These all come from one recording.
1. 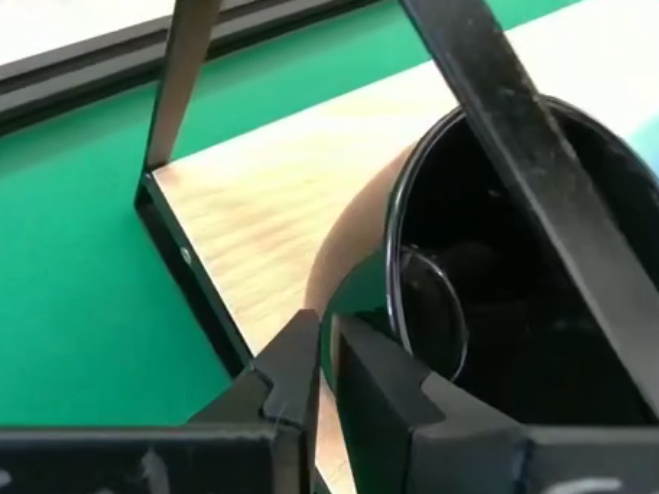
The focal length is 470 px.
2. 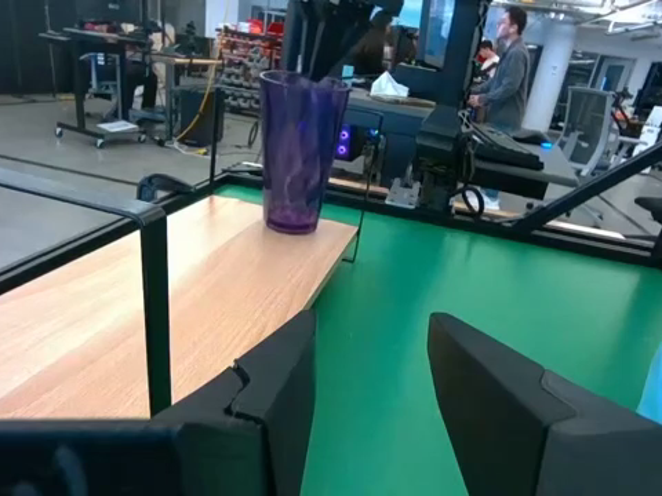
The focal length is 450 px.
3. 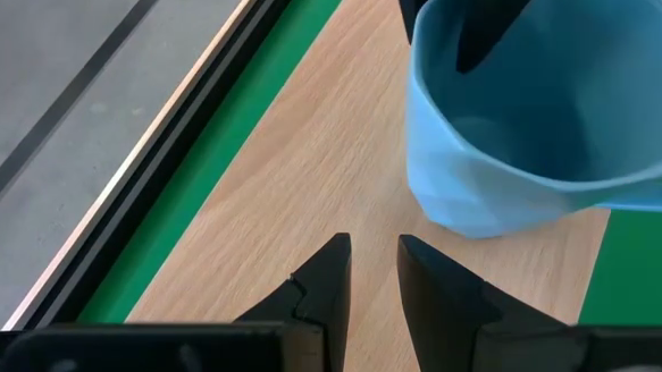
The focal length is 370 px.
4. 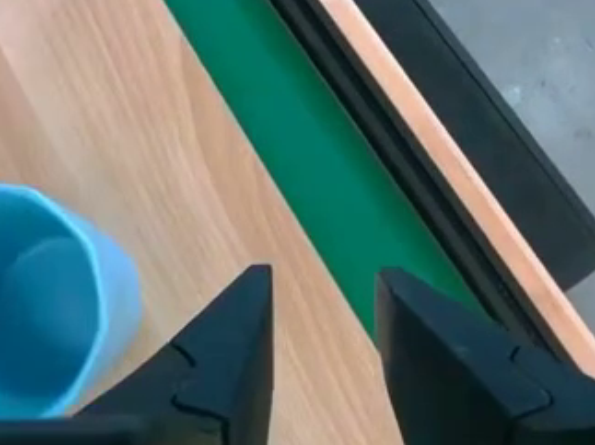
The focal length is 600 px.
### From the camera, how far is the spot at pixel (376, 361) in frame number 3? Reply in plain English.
Depth: 0.176m.

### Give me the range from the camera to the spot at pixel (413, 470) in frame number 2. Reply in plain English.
Estimated at 0.275m.

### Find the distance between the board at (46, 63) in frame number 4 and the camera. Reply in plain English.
It's about 0.300m away.

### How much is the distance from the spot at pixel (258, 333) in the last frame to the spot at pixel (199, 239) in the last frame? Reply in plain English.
That's roughly 0.216m.

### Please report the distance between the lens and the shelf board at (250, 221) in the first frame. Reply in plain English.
Depth: 0.186m.

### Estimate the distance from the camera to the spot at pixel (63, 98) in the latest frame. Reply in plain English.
The depth is 0.298m.

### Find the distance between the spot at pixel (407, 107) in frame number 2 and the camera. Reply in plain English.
1.013m from the camera.

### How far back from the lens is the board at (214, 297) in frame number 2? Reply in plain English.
Roughly 0.362m from the viewpoint.

